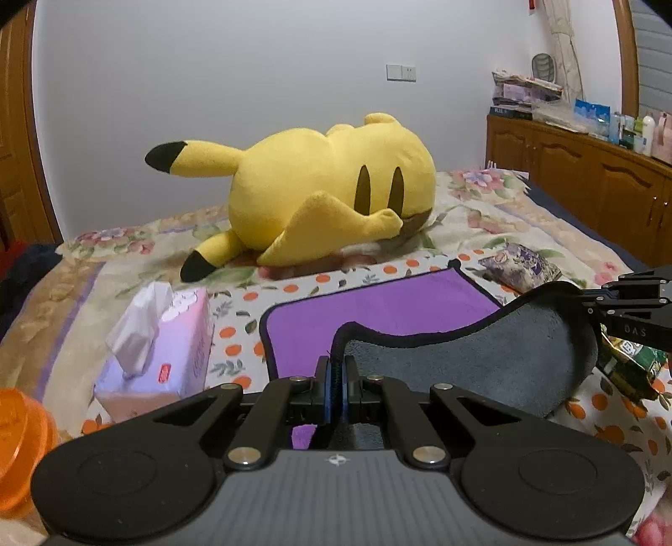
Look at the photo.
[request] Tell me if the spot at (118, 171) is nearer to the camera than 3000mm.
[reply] Yes
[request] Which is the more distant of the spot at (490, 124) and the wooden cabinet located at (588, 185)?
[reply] The spot at (490, 124)
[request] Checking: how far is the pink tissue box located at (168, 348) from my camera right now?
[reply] About 249mm
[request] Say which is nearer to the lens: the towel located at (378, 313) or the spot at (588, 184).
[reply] The towel located at (378, 313)
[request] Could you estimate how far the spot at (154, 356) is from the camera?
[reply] About 238mm
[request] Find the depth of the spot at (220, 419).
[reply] About 75mm
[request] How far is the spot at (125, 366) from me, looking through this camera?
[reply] About 205mm
